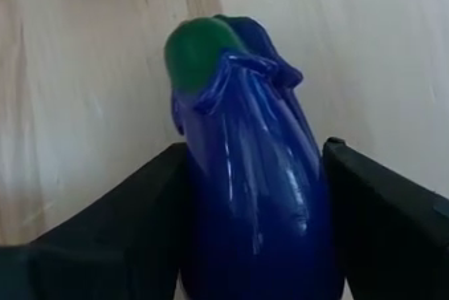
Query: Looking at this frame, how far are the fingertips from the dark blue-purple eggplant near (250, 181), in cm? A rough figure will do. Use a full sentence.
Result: The dark blue-purple eggplant near (250, 181) sits 3 centimetres from the gripper's fingertips.
